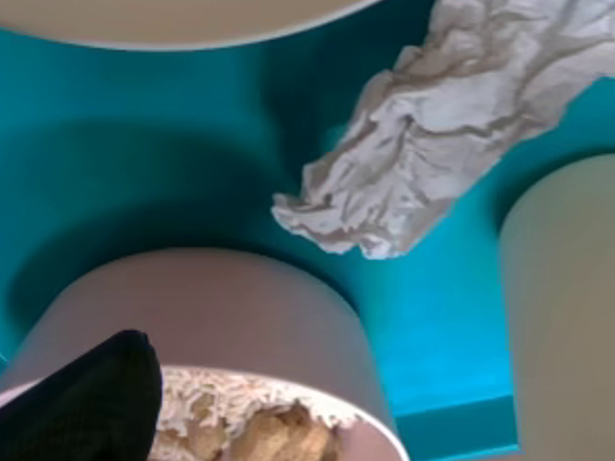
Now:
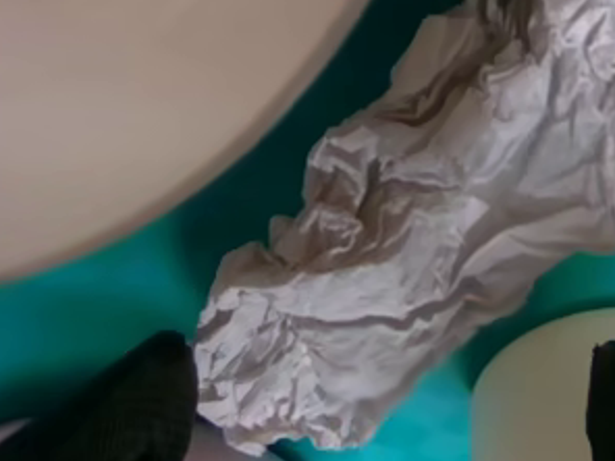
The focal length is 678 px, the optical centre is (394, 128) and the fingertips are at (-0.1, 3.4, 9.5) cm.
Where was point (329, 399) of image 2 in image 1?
[421, 198]
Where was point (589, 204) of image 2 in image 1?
[613, 39]
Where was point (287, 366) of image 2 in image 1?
[393, 174]
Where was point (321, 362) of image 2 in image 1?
[424, 166]
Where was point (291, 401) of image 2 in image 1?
[383, 207]
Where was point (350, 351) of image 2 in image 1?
[448, 155]
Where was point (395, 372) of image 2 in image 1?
[473, 174]
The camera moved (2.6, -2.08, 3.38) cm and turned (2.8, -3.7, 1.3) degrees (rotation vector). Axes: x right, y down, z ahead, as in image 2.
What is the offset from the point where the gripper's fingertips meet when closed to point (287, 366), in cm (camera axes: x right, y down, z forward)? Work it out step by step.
In image 1: (393, 174)
Lens distortion: small
With the camera's turn undone = (393, 174) rotated by (-2.8, 3.7, -1.3) degrees = (438, 207)
Parallax in y = 207 − 366 = -159 px
Pixels from centre = 207 − 128 = 79 px
Depth = (focal length × move down − pixels from centre × move ahead) ÷ parallax = (678 × (-2.08) − 79 × 3.38) ÷ (-159) = (-1410.24 − 267.02) ÷ (-159) = -1677.26 ÷ (-159) = 10.5 cm
Right of the camera = (x − centre x) × depth ÷ focal length = (287 − 394) × 10.5 ÷ 678 = -1.7 cm
Down from the camera = (y − centre y) × depth ÷ focal length = (366 − 128) × 10.5 ÷ 678 = 3.7 cm
From the fingertips = (right, down, depth) − fingertips = (-1.7, 3.7, 10.5) − (-0.1, 3.4, 9.5) = (-1.6, 0.3, 1.0) cm
Between the fingers? maybe
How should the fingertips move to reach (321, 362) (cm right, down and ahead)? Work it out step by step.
In image 1: (424, 166)
Lens distortion: small
With the camera's turn undone = (424, 166) rotated by (-2.8, 3.7, -1.3) degrees = (470, 198)
Parallax in y = 198 − 362 = -164 px
Pixels from centre = 198 − 128 = 70 px
Depth = (focal length × move down − pixels from centre × move ahead) ÷ parallax = (678 × (-2.08) − 70 × 3.38) ÷ (-164) = (-1410.24 − 236.6) ÷ (-164) = -1646.84 ÷ (-164) = 10.0 cm
Right of the camera = (x − centre x) × depth ÷ focal length = (321 − 394) × 10.0 ÷ 678 = -1.1 cm
Down from the camera = (y − centre y) × depth ÷ focal length = (362 − 128) × 10.0 ÷ 678 = 3.5 cm
From the fingertips = (right, down, depth) − fingertips = (-1.1, 3.5, 10.0) − (-0.1, 3.4, 9.5) = (-1.0, 0.1, 0.5) cm
Between the fingers? yes
